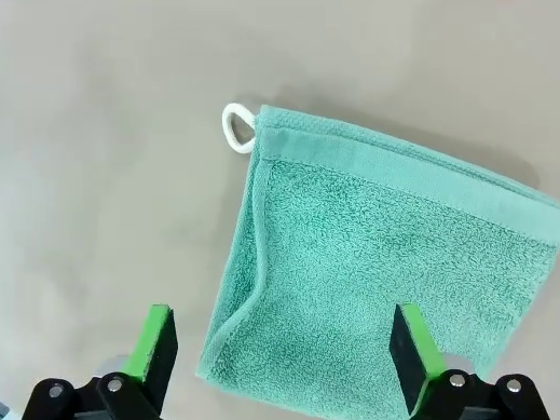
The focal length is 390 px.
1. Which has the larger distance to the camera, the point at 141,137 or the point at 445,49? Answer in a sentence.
In this photo, of the point at 141,137 and the point at 445,49, the more distant one is the point at 141,137.
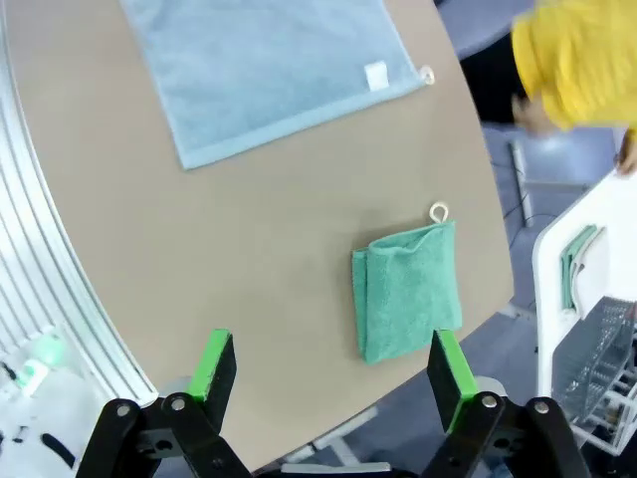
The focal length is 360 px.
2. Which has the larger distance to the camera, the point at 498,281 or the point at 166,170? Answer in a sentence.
In this photo, of the point at 498,281 and the point at 166,170, the more distant one is the point at 498,281.
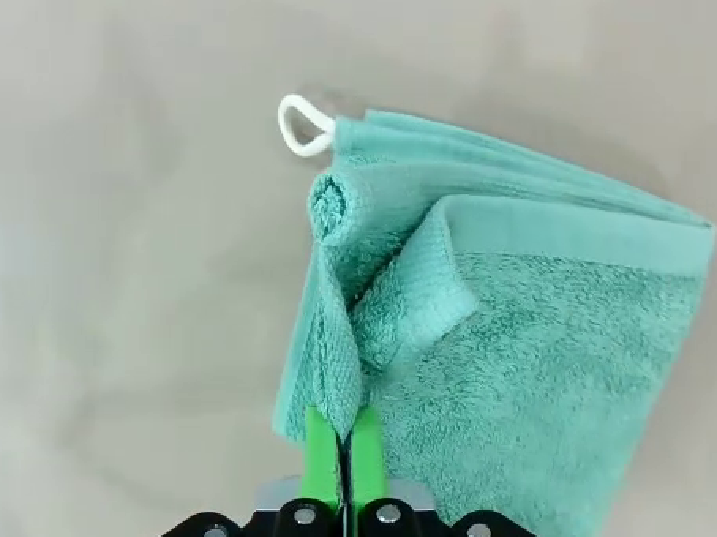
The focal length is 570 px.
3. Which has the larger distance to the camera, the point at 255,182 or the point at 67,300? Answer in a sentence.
In this photo, of the point at 255,182 and the point at 67,300, the more distant one is the point at 67,300.
